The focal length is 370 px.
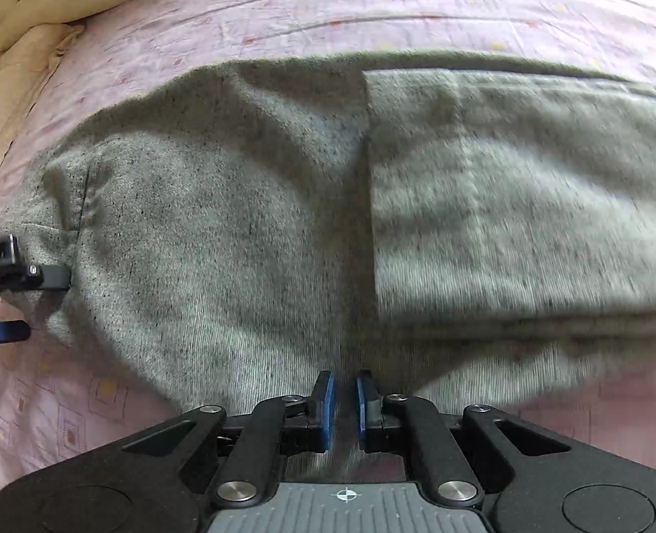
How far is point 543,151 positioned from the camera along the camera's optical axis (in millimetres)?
165

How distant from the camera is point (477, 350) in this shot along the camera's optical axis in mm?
140

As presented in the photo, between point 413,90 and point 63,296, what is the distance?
25.4cm

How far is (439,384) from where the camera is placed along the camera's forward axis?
0.423 ft

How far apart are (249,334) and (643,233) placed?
0.202 metres

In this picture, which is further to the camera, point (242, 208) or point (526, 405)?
point (242, 208)

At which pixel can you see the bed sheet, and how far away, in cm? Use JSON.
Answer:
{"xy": [298, 6], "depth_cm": 29.9}

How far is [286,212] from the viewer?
18.8 centimetres

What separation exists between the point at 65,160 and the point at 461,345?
32.6cm

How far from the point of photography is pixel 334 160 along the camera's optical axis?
0.634ft

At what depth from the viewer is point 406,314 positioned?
5.79 inches

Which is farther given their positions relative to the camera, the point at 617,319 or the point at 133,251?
the point at 133,251

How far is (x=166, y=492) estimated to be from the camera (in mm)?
51

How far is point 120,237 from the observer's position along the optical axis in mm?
207

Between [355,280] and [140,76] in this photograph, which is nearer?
[355,280]

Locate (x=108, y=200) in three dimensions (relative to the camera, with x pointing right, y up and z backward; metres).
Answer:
(-0.148, 0.047, -0.219)

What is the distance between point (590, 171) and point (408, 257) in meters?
0.114

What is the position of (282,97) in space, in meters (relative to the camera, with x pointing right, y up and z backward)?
(-0.029, 0.107, -0.217)
